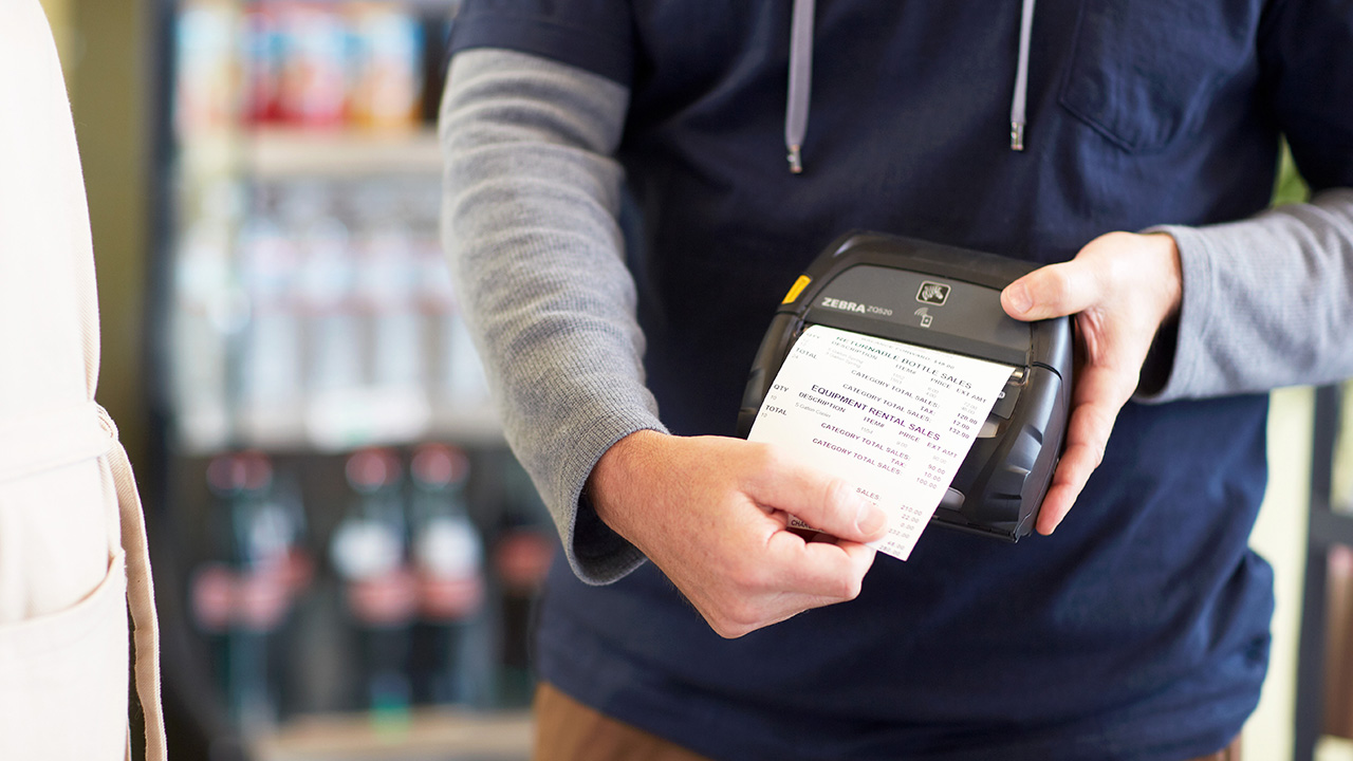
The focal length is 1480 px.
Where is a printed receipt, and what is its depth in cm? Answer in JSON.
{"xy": [881, 420], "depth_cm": 72.1}
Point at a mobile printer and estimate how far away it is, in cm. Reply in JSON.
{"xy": [948, 326], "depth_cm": 75.9}
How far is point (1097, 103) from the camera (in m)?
0.840
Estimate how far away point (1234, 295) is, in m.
0.818
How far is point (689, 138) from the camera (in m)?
0.939
